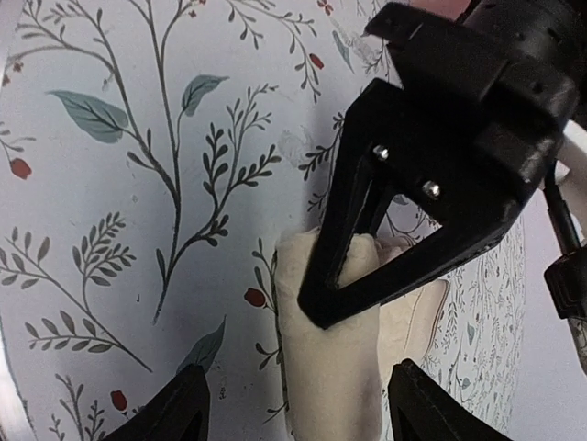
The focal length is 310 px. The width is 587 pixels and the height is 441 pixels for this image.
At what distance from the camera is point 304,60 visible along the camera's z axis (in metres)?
0.16

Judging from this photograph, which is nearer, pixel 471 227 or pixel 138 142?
pixel 471 227

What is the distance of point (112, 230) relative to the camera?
3.73 inches

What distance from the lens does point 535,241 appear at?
0.49 metres

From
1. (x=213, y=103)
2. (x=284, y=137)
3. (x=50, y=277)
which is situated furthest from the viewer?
(x=284, y=137)

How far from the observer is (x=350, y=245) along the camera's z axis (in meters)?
0.12

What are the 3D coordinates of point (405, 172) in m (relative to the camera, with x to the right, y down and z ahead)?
(0.036, -0.015, 0.096)

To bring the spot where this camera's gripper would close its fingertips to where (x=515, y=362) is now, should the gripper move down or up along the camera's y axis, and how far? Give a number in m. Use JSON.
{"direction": "down", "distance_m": 0.233}

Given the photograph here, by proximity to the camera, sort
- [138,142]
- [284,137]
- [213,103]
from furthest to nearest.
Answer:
[284,137] → [213,103] → [138,142]

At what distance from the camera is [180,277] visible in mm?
109

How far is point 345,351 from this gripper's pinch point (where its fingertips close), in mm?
23

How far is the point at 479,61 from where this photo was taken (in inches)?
2.49

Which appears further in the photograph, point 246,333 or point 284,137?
point 284,137

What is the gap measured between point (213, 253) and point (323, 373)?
0.06 metres

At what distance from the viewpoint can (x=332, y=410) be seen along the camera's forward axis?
0.341 feet

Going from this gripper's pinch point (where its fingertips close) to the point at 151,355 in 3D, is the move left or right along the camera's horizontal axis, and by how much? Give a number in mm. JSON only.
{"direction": "left", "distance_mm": 54}

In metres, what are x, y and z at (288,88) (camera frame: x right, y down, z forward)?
(-0.003, -0.066, 0.150)

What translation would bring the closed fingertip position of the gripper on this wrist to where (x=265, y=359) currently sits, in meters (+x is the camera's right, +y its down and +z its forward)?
(-0.014, 0.010, 0.035)

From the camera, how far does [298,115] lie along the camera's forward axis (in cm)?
15.2

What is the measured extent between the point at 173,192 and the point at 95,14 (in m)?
0.08

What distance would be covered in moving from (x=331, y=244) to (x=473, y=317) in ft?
0.89

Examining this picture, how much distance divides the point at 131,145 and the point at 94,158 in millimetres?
15

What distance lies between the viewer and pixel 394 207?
19.9cm

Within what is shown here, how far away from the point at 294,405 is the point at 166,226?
0.291 feet

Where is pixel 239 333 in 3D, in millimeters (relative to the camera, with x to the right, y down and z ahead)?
(-23, 48, 122)

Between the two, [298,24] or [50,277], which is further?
[298,24]

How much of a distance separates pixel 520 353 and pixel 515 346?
7.3 cm
